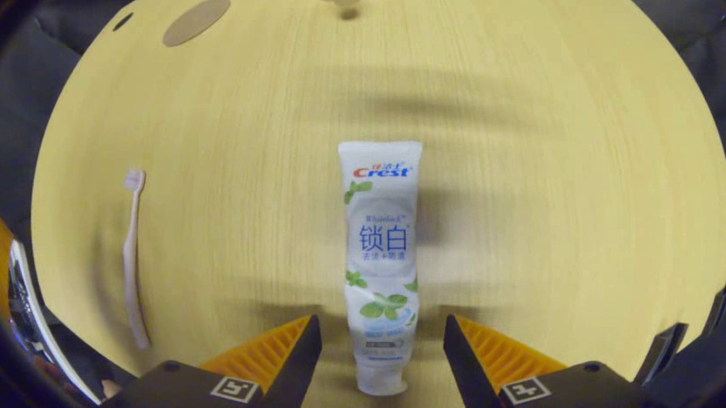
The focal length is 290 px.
measured depth of the toothpaste at (380, 256) ... 5.2in
lens-to-pixel (606, 143) distance ... 5.8in
distance from the toothpaste at (380, 256) to pixel (335, 278) ... 1.6in
Euclidean distance pixel (489, 58) to pixel (215, 116) ... 8.2in
pixel (222, 166) / pixel (606, 143) distance ... 11.1in
depth at pixel (525, 160) ... 6.0in
pixel (335, 278) depth (from camera) ... 6.2in
